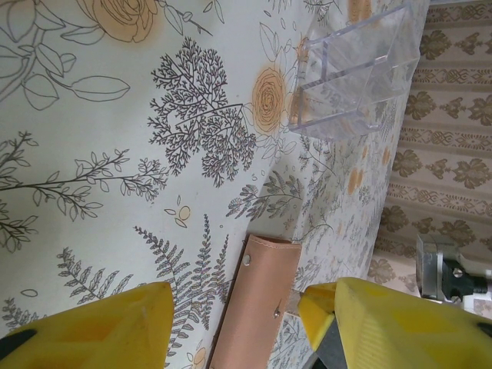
1. In the wrist view, how should the gripper be shifted to sit in line with the card holder at (x=257, y=308)? Measure in centimetres.
right: 0.4 cm and down: 8.5 cm
2. What's the forward offset of the card holder at (x=257, y=308) from the fingertips along the tool axis? Measure in centimetres.
around 7.0 cm
